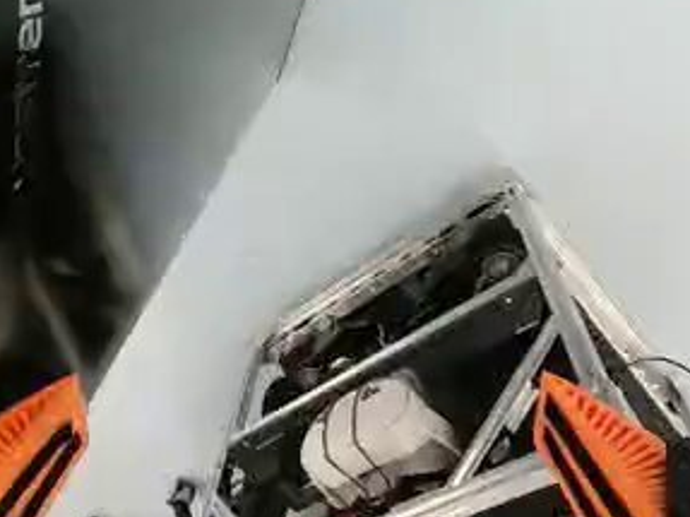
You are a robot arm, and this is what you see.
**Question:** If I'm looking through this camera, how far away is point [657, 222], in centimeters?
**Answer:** I'd say 94.7 centimeters.

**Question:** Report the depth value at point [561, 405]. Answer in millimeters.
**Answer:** I'd estimate 169 millimeters.

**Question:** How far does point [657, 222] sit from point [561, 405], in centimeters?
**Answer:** Roughly 89.6 centimeters.

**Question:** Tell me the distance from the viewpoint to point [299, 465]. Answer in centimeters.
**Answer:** Roughly 74.3 centimeters from the viewpoint.

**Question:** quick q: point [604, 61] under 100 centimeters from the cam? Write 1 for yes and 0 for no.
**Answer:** 1

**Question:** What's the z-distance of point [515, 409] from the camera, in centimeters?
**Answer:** It's about 53.9 centimeters away.

